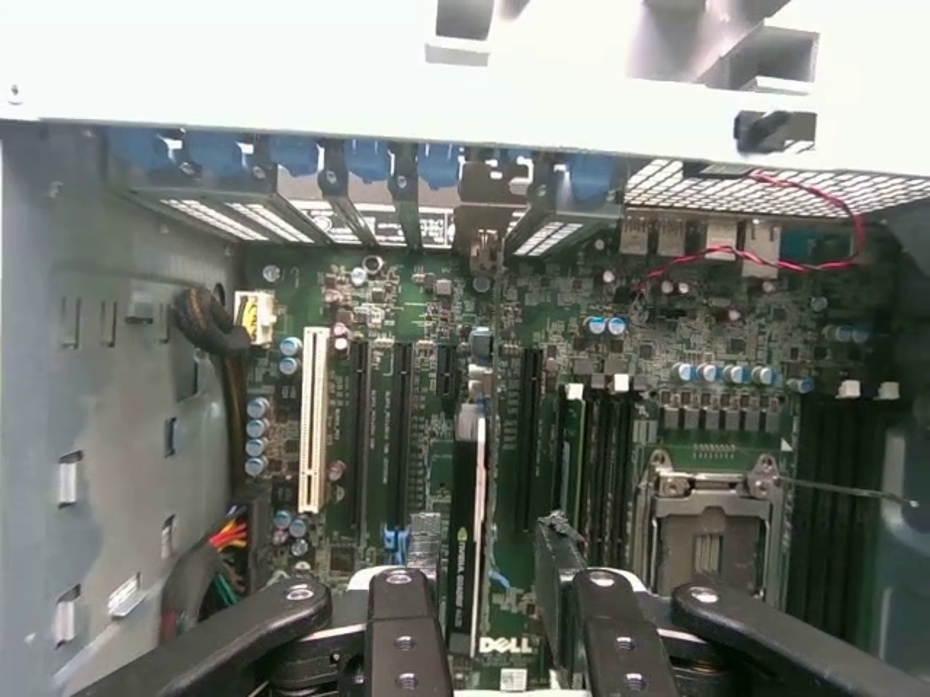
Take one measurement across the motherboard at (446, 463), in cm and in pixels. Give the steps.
Actual size ≈ 27.1 cm
Endpoints: (254, 478), (799, 436)
Apparent size = √((799 − 254)² + (478 − 436)²) = 547 px
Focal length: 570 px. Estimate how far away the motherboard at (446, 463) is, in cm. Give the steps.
Distance from the camera = focal length × actual size ÷ apparent size = 570 × 27.1 ÷ 547 = 28.2 cm
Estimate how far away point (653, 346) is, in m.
0.282
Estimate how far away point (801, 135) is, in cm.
13.0
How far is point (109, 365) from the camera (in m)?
0.172
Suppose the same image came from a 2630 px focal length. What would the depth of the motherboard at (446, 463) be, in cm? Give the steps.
Distance from the camera = focal length × actual size ÷ apparent size = 2630 × 27.1 ÷ 547 = 130.3 cm
